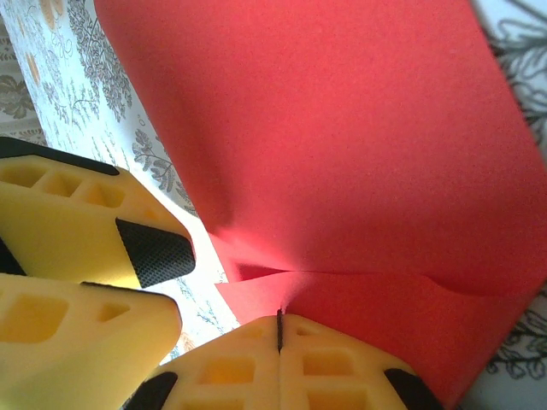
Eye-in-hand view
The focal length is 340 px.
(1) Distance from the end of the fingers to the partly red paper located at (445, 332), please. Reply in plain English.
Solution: 4.9cm from the fingertips.
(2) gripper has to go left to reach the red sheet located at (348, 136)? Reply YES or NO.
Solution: NO.
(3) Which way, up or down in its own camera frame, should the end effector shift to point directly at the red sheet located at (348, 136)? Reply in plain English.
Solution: Looks like up.
